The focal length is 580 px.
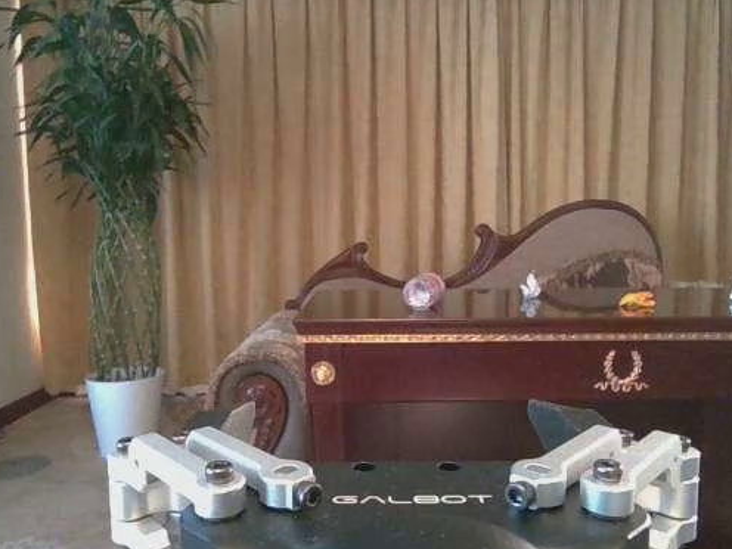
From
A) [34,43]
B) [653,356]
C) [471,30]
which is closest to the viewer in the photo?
[653,356]

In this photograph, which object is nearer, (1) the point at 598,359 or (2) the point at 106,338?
(1) the point at 598,359

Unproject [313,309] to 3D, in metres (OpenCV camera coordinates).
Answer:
(-0.103, 0.068, 1.148)

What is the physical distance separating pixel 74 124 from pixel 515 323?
2.050m

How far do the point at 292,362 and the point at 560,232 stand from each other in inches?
57.78

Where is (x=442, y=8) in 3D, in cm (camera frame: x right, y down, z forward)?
(39.9, -139.9, 304.6)

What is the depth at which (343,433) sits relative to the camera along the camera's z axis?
107.6cm

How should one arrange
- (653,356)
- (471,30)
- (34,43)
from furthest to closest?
(471,30), (34,43), (653,356)

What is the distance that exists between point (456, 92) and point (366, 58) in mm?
508

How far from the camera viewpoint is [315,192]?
3125 mm

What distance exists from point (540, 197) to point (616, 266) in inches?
35.77

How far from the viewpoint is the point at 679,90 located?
10.198 ft

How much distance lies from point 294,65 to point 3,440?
7.576 ft

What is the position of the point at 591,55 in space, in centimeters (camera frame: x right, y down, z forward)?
(120.4, -117.3, 309.9)

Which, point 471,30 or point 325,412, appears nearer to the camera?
point 325,412

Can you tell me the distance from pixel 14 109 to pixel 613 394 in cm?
315.3

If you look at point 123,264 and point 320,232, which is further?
point 320,232

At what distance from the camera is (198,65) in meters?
3.064

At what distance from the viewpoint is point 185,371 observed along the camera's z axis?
3179mm

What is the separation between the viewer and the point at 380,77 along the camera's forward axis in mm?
3076

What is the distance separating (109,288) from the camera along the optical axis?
255.5 cm

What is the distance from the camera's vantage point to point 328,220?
313.8 cm

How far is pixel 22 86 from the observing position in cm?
303.1
